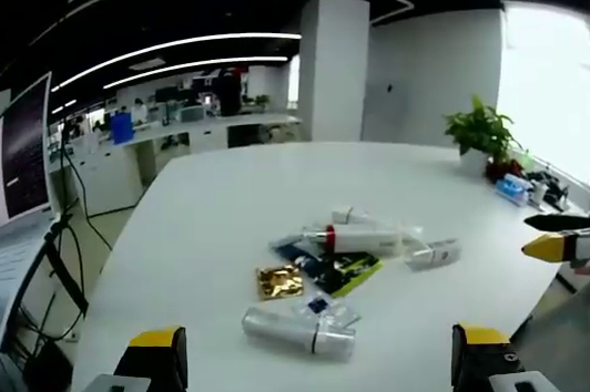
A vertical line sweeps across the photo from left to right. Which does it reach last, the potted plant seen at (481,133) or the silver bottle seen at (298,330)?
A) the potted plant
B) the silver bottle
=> A) the potted plant
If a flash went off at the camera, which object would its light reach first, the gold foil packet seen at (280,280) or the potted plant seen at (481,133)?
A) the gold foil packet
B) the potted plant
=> A) the gold foil packet
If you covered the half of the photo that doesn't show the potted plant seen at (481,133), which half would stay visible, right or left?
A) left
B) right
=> B) right
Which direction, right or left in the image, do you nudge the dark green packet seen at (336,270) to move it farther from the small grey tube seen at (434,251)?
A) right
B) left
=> B) left
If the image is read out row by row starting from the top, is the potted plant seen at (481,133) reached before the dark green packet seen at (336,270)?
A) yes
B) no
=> A) yes
